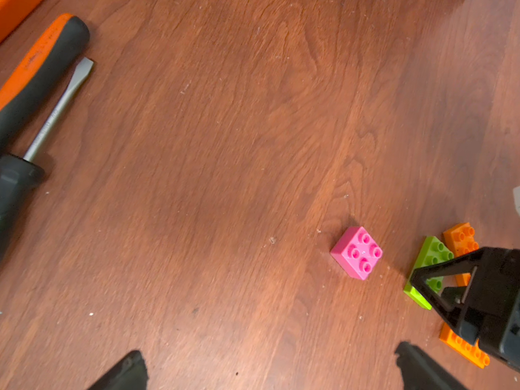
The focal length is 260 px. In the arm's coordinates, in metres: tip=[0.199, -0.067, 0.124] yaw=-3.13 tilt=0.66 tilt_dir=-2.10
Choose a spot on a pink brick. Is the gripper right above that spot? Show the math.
Pink brick: pixel (356, 253)
Spot straight below the gripper: (219, 290)
Gap right in the picture ≈ 0.112 m
Gap up in the picture ≈ 0.025 m
Picture right, in the arm's axes = (cos(yaw), sin(yaw)) = (cos(-3.13), sin(-3.13)) = (-1.000, -0.012)
Picture up, in the arm's axes = (-sin(yaw), cos(yaw)) = (0.012, -1.000)
Move = gap right × picture right + gap up × picture up = 0.112 × (-1.000, -0.012) + 0.025 × (0.012, -1.000) = (-0.112, -0.026) m
Target = tip + move = (0.199, -0.067) + (-0.112, -0.026) = (0.087, -0.093) m
Distance to move = √((-0.112)² + (-0.026)²) = 0.115 m
Lined up (within 0.02 m)? 0.115 ≥ 0.02, so no
